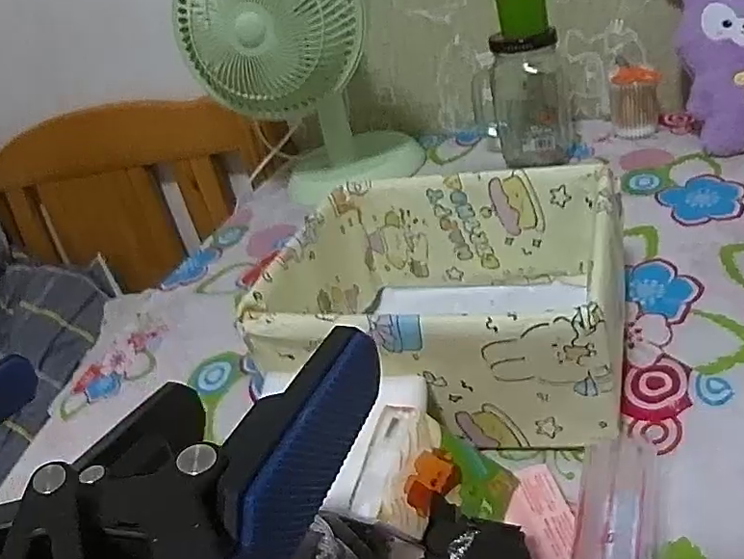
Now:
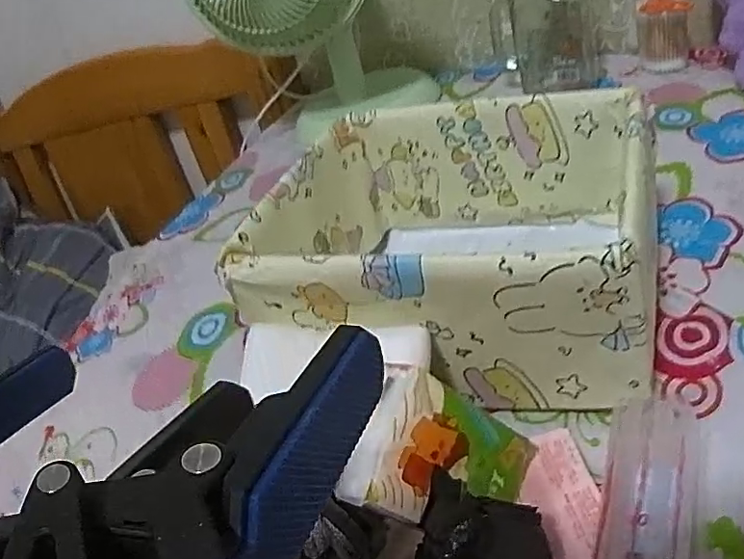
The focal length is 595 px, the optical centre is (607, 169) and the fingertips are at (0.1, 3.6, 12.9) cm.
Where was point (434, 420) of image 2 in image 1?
[433, 453]
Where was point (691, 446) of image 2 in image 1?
[653, 477]
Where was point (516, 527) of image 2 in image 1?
[503, 541]
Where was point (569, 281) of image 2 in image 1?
[545, 338]
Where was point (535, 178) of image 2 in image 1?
[515, 244]
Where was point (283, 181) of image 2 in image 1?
[289, 245]
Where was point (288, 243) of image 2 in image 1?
[297, 301]
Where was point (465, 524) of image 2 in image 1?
[461, 539]
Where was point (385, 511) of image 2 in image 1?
[391, 529]
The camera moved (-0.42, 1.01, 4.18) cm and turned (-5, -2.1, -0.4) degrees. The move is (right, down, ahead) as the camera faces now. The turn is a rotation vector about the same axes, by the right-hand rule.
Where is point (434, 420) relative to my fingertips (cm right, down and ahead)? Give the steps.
Match in image 1: (433, 453)
Lens distortion: too large to triangulate
Depth by eye: about 18.5 cm
Right of the camera: about -6.0 cm
Down from the camera: about 8.6 cm
Offset = (right, down, depth) - fingertips = (-6.0, 8.6, 18.5) - (0.1, 3.6, 12.9) = (-6.1, 5.0, 5.6) cm
If I closed now, would that point be between the fingertips? no
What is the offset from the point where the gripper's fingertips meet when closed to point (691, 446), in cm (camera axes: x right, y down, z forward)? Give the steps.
Match in image 1: (653, 477)
Lens distortion: too large to triangulate
Depth by eye: about 21.3 cm
Right of the camera: about 3.3 cm
Down from the camera: about 10.8 cm
Offset = (right, down, depth) - fingertips = (3.3, 10.8, 21.3) - (0.1, 3.6, 12.9) = (3.2, 7.2, 8.4) cm
If I closed now, would that point be between the fingertips? no
